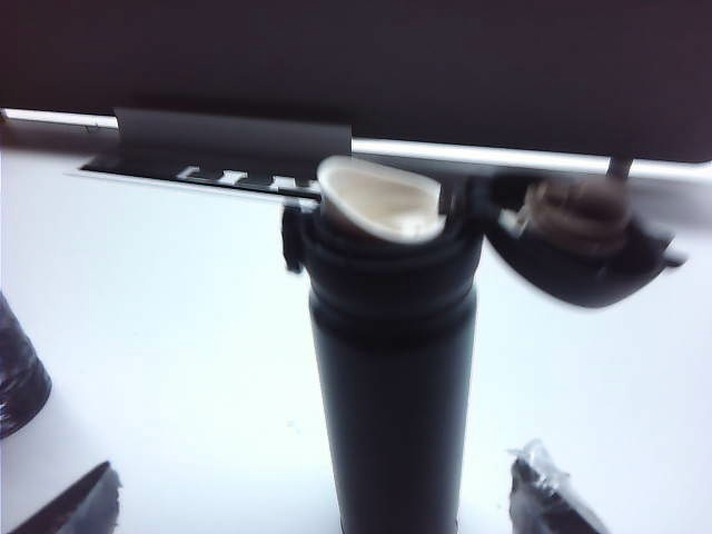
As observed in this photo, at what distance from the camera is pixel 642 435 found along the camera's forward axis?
0.33m

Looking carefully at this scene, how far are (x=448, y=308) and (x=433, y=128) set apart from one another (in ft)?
1.61

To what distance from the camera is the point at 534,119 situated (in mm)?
572

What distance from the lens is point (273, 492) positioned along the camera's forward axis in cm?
30.9

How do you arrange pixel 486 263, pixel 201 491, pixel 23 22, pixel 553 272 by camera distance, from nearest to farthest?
pixel 553 272, pixel 201 491, pixel 486 263, pixel 23 22

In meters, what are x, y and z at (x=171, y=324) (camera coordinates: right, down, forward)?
(-0.165, 0.051, 0.441)

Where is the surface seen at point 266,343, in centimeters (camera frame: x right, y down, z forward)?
(-7.9, 6.4, 41.4)

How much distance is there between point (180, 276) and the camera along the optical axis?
497mm

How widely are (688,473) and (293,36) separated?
0.58m

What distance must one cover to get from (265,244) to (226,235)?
51 millimetres

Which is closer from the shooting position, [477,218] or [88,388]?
[477,218]

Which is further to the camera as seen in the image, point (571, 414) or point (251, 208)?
point (251, 208)

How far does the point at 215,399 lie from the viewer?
37.0 centimetres

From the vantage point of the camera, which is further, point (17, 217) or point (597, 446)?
point (17, 217)

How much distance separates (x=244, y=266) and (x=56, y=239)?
0.763 feet

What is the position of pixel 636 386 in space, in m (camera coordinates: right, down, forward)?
(0.193, 0.085, 0.358)

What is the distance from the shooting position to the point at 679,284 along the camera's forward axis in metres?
0.44

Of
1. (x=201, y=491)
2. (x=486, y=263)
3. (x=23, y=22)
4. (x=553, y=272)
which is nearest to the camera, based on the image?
(x=553, y=272)

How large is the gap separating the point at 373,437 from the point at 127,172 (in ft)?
2.06

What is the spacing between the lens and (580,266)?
0.16 m

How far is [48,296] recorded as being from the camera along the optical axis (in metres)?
0.48

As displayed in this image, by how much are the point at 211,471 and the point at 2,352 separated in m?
0.16

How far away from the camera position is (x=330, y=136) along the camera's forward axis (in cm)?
64.5
